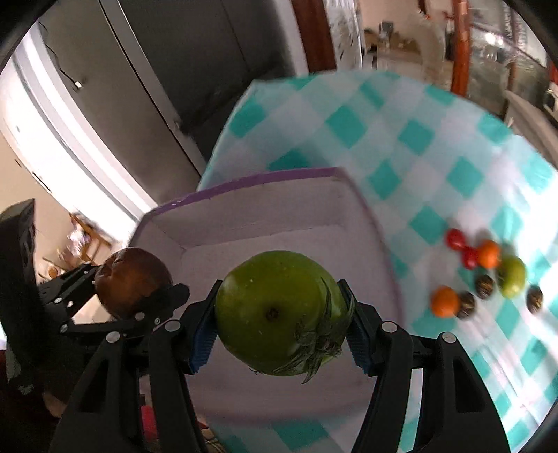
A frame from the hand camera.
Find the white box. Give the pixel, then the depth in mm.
265,181, 271 mm

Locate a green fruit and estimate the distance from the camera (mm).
276,310, 79 mm

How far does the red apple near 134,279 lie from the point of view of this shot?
About 128 mm

